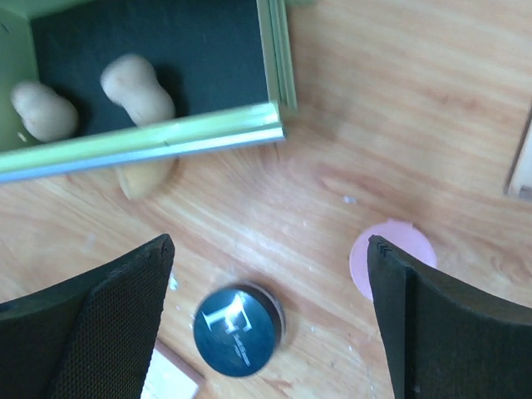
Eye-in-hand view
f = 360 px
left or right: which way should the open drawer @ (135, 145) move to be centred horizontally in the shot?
right
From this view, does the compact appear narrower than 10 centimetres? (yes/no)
Yes
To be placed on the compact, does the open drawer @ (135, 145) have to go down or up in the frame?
down
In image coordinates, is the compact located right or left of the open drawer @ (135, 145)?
right
